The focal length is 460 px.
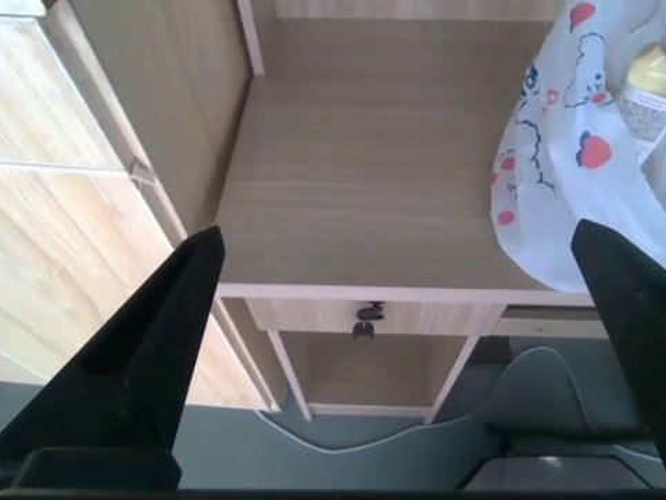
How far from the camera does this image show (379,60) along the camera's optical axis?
658 mm

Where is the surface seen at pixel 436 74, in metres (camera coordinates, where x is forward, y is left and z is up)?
(0.637, -0.142, 0.240)

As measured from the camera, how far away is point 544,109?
1.358 ft

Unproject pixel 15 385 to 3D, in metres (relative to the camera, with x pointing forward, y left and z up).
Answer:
(1.184, 0.791, -0.339)

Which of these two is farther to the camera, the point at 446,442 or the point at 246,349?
the point at 446,442

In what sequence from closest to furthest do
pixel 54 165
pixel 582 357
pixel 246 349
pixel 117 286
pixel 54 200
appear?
pixel 54 165
pixel 54 200
pixel 117 286
pixel 246 349
pixel 582 357

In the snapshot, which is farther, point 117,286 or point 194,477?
point 194,477

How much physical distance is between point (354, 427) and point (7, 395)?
0.86 m

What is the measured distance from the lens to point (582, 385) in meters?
1.08

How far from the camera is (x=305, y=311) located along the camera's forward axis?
0.53 meters

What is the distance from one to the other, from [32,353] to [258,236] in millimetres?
604

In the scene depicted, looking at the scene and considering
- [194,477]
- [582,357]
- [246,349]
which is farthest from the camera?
[582,357]

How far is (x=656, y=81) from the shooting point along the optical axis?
1.348 ft

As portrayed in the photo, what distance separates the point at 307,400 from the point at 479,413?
16.13 inches

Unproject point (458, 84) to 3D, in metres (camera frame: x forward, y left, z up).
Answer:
(0.624, -0.169, 0.222)

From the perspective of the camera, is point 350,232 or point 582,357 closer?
point 350,232

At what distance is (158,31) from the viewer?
0.41 meters

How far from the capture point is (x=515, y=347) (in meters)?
1.14

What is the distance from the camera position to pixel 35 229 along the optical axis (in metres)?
0.49

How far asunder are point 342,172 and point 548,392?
0.85 metres

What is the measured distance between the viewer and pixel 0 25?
0.30m

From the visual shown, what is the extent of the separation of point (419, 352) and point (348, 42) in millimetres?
658

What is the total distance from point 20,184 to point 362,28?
19.83 inches
